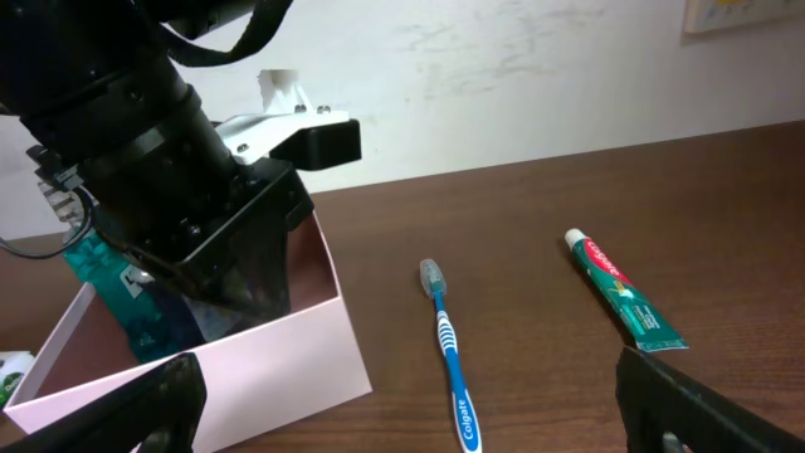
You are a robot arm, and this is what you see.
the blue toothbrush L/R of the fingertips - right
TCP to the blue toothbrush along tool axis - 10 inches
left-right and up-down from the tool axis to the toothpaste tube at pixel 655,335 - 7 inches right, 5 inches down
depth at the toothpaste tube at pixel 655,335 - 11 inches
